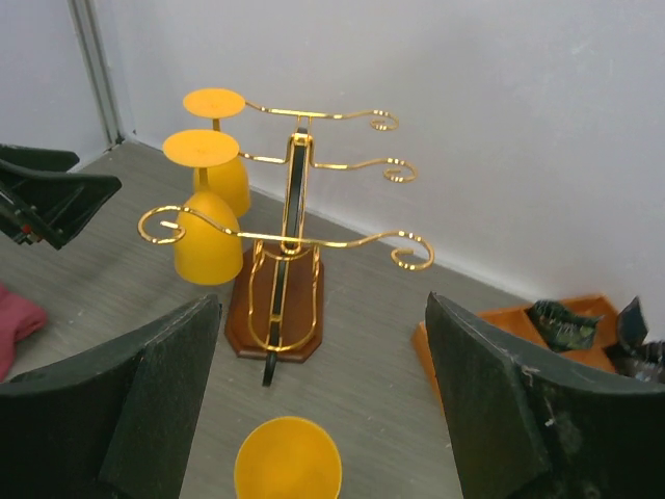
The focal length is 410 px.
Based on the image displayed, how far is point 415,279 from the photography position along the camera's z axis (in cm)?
70.4

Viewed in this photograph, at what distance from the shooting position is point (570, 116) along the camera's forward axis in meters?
0.53

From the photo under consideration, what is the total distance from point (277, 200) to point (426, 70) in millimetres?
362

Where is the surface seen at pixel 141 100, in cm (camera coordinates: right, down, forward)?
(-36.8, -30.6, 80.6)

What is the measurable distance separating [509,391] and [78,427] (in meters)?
0.08

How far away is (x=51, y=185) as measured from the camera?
0.34m

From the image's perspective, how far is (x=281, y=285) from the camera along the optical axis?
0.59 m

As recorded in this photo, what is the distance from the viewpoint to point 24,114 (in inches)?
27.55

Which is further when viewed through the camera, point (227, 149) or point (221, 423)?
point (221, 423)

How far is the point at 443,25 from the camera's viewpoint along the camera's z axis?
524mm

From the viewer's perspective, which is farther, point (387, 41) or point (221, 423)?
point (387, 41)

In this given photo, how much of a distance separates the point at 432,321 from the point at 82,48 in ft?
2.86

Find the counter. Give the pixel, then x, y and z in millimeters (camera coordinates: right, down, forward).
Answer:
[384,395], at (78, 190, 548)

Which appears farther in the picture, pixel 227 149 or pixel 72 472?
pixel 227 149

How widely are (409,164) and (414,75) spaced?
0.460ft

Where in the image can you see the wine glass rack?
[275, 301]

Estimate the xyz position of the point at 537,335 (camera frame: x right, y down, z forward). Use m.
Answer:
(0.310, 0.119, 0.597)

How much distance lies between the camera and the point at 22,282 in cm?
58.6

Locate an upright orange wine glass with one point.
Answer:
(288,457)

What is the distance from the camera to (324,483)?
358 mm
